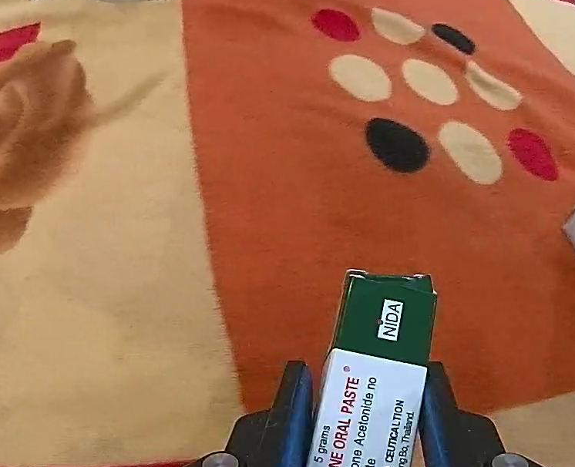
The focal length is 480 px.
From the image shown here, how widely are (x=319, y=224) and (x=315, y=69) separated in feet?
0.320

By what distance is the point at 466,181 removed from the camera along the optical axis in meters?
0.205

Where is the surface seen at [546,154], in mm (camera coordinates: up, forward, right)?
(44, 223, 136)

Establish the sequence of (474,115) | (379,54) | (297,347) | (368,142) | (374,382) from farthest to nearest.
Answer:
(379,54), (474,115), (368,142), (297,347), (374,382)

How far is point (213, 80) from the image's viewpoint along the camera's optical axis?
0.735ft

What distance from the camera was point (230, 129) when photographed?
0.206 m

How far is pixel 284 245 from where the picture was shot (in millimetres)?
177

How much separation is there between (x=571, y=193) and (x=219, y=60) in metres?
0.193

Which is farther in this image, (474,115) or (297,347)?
(474,115)

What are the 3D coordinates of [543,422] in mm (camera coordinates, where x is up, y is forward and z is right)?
(-69, 144, 92)

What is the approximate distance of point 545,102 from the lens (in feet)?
0.810

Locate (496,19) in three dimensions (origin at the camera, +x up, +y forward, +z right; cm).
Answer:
(16.4, 30.5, 15.0)

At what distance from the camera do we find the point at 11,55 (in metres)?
0.228

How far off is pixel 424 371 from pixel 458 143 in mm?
146

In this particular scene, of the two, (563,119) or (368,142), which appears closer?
(368,142)

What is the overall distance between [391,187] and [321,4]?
154 millimetres

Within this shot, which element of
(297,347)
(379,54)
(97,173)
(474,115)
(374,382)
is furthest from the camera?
(379,54)

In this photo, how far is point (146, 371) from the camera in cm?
14.6

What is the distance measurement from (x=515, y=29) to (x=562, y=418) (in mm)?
281

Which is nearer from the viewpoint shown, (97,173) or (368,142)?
(97,173)

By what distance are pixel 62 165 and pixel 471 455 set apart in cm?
18.6

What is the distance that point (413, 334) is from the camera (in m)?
0.110

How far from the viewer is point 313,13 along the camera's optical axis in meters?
0.270
